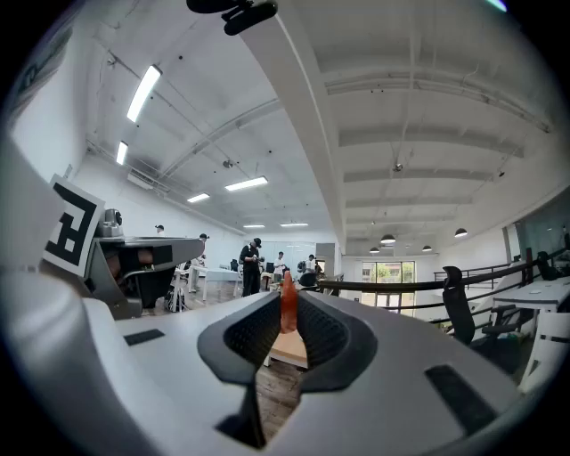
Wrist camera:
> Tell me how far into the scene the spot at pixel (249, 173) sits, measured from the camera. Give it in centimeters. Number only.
411.4
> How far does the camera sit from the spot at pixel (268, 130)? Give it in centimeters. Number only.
257.5
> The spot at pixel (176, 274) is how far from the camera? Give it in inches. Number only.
78.5
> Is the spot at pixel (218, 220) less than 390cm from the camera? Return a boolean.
false
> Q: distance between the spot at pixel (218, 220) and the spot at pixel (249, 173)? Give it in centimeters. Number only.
346.1
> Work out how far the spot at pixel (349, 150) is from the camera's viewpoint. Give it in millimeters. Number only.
2872
